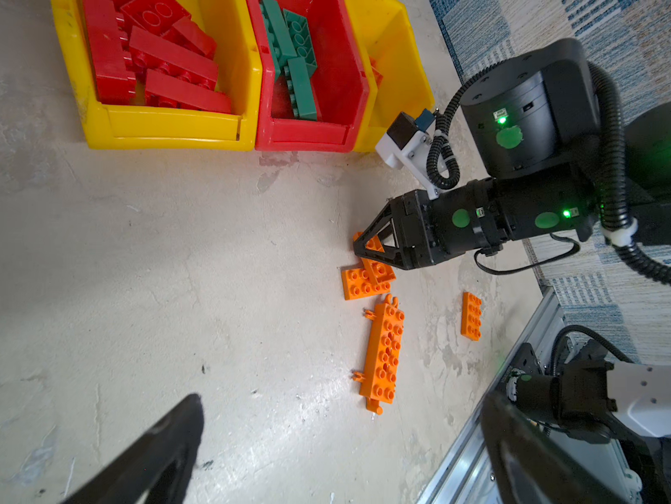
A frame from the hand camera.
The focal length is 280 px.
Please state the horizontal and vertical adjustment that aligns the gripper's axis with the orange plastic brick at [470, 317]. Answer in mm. 202mm to the right, 200mm down.
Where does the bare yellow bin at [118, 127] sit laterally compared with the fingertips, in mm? 154mm to the left.
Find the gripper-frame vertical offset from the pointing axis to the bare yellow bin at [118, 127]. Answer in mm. 67mm up.
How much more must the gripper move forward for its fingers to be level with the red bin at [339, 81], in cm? ~30.3cm.
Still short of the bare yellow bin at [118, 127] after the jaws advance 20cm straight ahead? No.
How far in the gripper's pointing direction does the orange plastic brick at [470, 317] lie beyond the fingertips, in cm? ~27.4cm.
